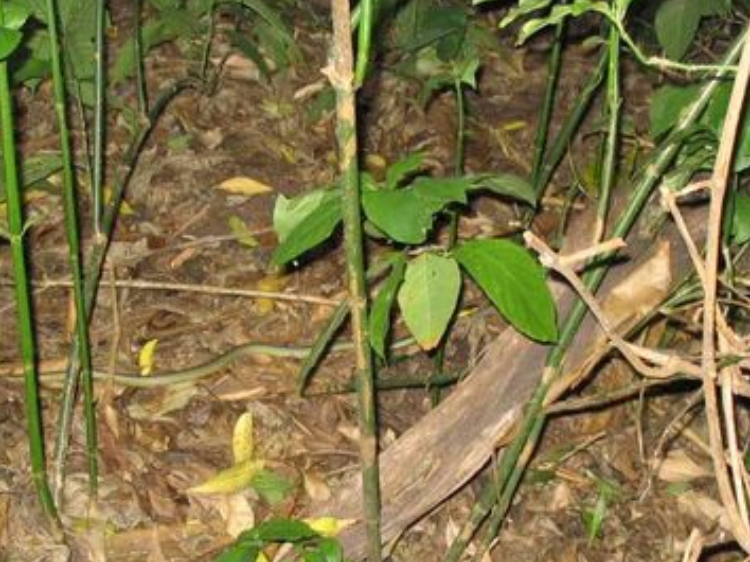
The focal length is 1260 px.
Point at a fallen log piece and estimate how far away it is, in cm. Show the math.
Location: (498, 397)
Endpoints: (342, 537), (681, 244)
Apparent size = sqrt((681 - 342)^2 + (537 - 244)^2) = 448 px
Real size: about 45.6 cm
Depth = focal length * real size / apparent size = 1260 * 45.6 / 448 = 128.2 cm
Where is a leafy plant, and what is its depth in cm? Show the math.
Location: (420, 261)
Endpoints: (276, 200), (551, 297)
Apparent size = sqrt((551 - 276)^2 + (297 - 200)^2) = 292 px
Real size: about 23.5 cm
Depth = focal length * real size / apparent size = 1260 * 23.5 / 292 = 101.4 cm
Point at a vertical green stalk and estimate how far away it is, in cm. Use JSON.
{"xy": [556, 357], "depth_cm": 114.5}
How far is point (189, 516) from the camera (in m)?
1.354
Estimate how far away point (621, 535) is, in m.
1.451
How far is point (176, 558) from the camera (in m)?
1.318
